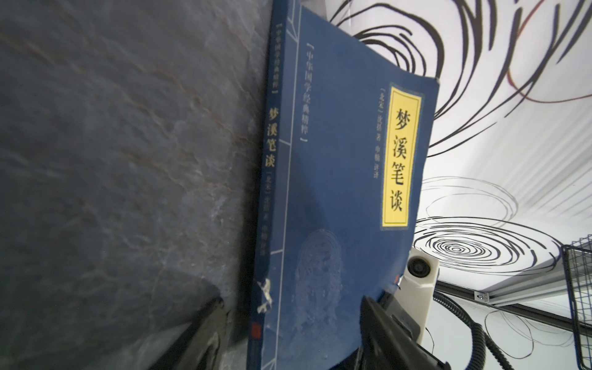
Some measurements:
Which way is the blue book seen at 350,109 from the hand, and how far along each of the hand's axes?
right 3.6 cm, then up 7.1 cm, then forward 7.0 cm
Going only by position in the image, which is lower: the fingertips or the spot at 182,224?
the fingertips
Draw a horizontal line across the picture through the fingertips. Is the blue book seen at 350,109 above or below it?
above
